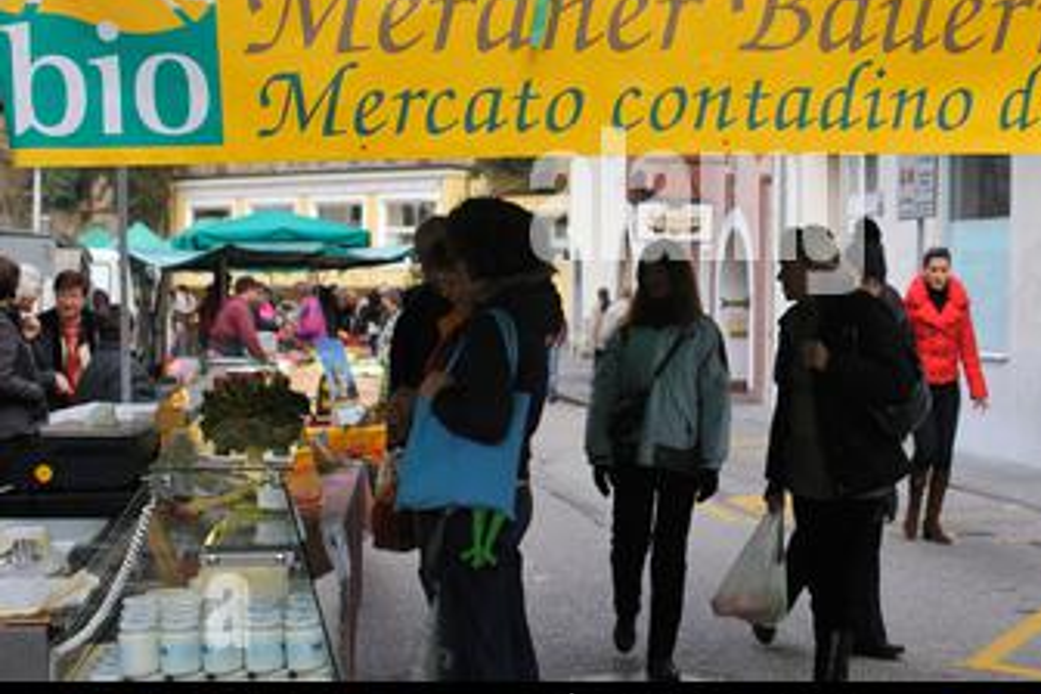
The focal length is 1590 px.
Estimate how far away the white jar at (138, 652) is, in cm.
411.7
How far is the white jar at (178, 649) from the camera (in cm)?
414.1
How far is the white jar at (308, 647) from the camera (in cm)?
425.0
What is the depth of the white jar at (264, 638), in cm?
421.1
